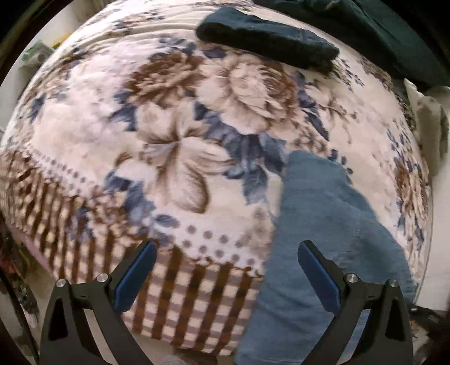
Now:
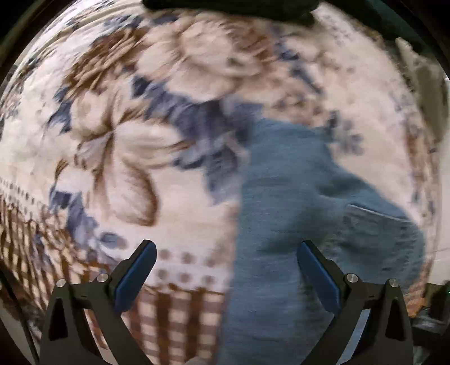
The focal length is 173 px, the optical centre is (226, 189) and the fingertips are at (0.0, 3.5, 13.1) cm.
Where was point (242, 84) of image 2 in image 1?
[272, 124]
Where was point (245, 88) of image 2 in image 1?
[274, 128]
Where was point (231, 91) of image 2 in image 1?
[265, 129]
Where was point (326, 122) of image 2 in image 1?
[328, 158]
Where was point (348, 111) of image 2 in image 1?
[346, 149]
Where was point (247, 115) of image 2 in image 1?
[276, 147]
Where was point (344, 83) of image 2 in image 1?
[347, 126]
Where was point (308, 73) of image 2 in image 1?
[321, 117]
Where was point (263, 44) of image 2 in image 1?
[290, 92]
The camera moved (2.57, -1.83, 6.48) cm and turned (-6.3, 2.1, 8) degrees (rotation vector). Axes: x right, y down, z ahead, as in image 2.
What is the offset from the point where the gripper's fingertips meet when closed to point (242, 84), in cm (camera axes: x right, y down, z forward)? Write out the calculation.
Match in image 1: (272, 124)
Lens distortion: too large to triangulate
Depth ~ 13.8 cm
Right of the camera ~ 1.5 cm
Down from the camera ~ -9.8 cm
Offset = (right, down, depth) - fingertips = (1.5, -9.8, 13.8) - (0.0, 3.5, 13.1) = (1.5, -13.3, 0.7) cm
Between the fingers? no
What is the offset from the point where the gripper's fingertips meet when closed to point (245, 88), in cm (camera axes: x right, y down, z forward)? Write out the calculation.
Match in image 1: (274, 128)
Lens distortion: too large to triangulate
Depth ~ 13.8 cm
Right of the camera ~ 1.7 cm
Down from the camera ~ -9.3 cm
Offset = (right, down, depth) - fingertips = (1.7, -9.3, 13.8) - (0.0, 3.5, 13.1) = (1.7, -12.8, 0.7) cm
Between the fingers? no
